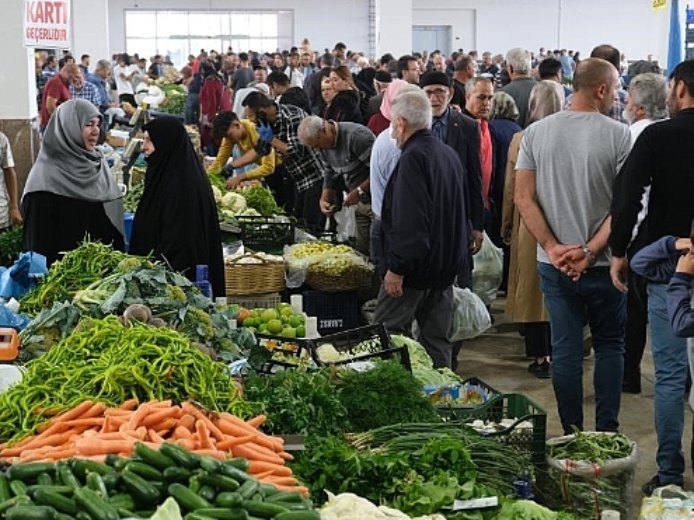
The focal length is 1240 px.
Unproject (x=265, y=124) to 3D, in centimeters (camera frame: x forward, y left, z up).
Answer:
(1038, 68, 114)

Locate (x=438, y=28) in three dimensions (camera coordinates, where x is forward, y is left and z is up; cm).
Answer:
(4043, -298, 755)

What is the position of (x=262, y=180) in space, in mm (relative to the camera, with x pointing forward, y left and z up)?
(11724, 793, 754)

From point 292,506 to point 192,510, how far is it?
26 cm

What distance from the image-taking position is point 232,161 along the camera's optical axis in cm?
1142

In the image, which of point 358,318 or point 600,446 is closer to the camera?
point 600,446

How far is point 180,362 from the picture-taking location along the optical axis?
421 cm

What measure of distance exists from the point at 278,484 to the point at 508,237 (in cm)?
465

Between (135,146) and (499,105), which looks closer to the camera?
(499,105)

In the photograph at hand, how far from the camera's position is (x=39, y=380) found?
429 cm

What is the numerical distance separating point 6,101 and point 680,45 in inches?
275

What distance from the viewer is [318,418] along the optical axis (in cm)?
456

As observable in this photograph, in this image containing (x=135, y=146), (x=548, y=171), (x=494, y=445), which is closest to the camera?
(x=494, y=445)

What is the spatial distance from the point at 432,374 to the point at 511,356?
2779mm

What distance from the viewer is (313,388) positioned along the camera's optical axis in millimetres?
4662

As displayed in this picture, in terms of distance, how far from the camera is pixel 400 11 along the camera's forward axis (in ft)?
83.4

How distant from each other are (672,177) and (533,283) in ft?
7.49

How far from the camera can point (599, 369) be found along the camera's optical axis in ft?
19.2

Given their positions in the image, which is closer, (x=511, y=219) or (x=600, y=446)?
(x=600, y=446)

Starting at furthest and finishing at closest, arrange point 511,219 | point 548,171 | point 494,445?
point 511,219
point 548,171
point 494,445

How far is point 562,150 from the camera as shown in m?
5.71

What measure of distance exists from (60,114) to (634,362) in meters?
3.73

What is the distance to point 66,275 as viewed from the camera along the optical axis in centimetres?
581
